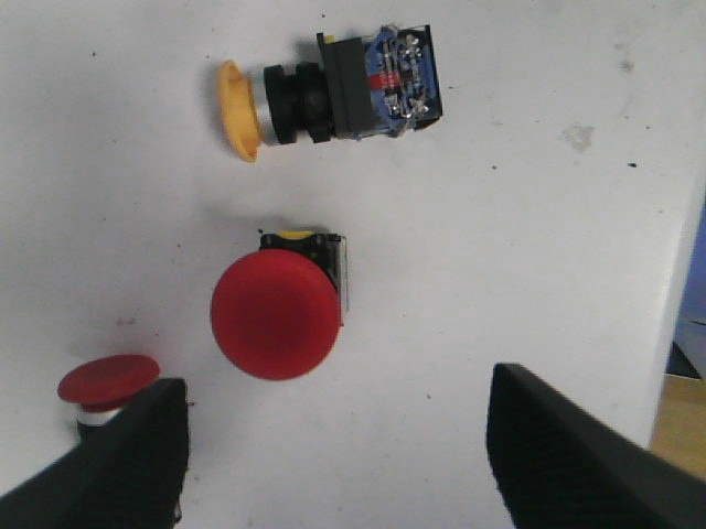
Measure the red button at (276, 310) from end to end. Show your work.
True size ≈ 3.7 cm
Endpoints: (246, 372), (304, 257)
Apparent size = √((304 - 246)² + (372 - 257)²) = 129 px
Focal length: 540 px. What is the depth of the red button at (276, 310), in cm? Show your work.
Distance = focal length × true size / apparent size = 540 × 3.7 / 129 = 15.5 cm
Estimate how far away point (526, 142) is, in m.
0.216
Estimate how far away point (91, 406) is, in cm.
20.5
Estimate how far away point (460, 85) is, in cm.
21.6
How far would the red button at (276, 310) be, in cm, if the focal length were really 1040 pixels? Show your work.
Distance = focal length × true size / apparent size = 1040 × 3.7 / 129 = 29.8 cm
